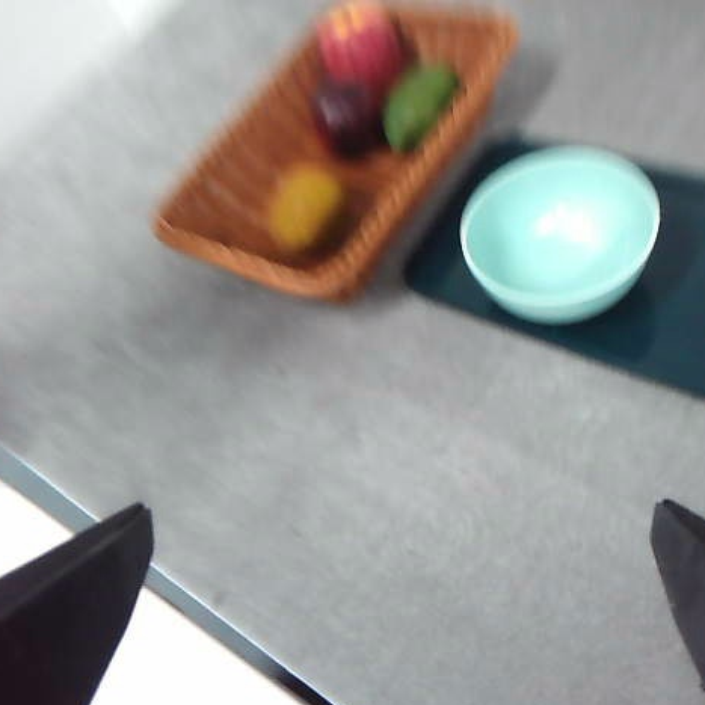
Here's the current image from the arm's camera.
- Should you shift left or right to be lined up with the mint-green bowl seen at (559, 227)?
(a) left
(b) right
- (b) right
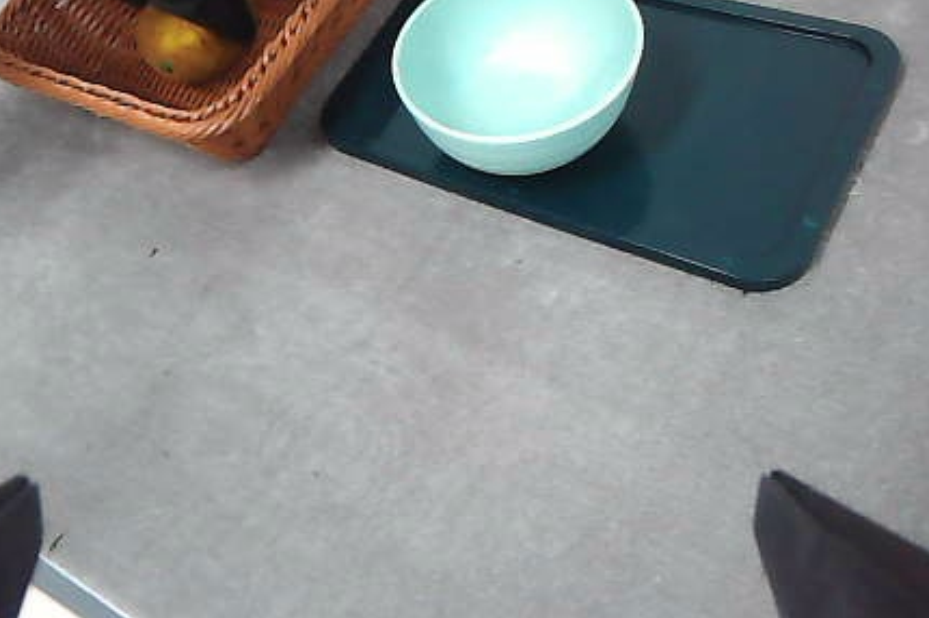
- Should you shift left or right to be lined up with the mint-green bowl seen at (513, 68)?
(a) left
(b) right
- (b) right
